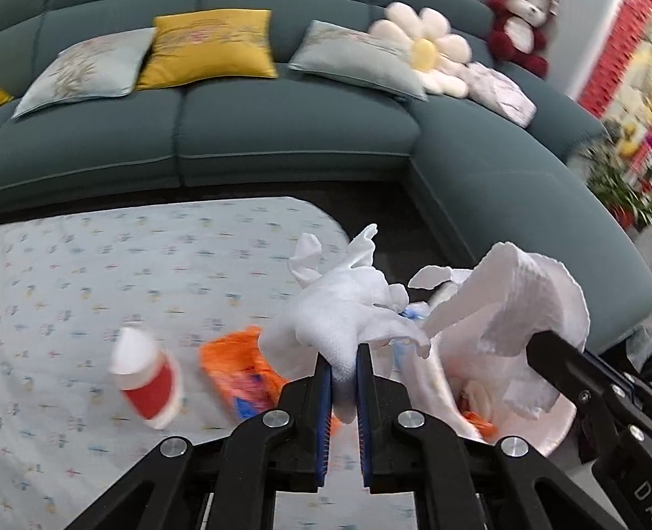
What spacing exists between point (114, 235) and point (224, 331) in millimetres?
222

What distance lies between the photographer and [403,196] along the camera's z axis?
1.32 m

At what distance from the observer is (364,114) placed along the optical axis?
0.89m

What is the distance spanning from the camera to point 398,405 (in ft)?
0.27

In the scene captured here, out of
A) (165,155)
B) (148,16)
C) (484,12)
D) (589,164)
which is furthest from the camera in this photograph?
(589,164)

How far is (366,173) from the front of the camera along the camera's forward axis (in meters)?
1.02

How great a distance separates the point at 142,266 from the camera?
1.242 ft

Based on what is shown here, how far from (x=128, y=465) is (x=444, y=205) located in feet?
2.78

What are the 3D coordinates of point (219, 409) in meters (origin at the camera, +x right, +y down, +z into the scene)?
(-0.103, 0.138, 0.290)

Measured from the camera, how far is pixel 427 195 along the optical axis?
0.90m

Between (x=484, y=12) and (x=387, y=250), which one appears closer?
(x=387, y=250)

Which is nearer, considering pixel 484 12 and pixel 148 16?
pixel 148 16

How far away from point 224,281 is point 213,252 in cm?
5.0

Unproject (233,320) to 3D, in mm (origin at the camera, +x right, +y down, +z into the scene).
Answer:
(-103, 61, 357)

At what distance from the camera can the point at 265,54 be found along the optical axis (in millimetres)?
892

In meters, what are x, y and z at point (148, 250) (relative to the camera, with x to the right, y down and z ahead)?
(-0.233, -0.019, 0.397)

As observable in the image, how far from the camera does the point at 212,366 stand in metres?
0.30

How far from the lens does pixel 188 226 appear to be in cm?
43.7

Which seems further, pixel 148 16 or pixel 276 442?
pixel 148 16

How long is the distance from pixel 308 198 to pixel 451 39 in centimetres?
100.2

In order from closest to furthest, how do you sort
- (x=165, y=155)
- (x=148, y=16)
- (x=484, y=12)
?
(x=165, y=155) < (x=148, y=16) < (x=484, y=12)

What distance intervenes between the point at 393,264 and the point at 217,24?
100.3 centimetres

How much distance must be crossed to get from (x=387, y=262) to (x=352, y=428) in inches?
32.37
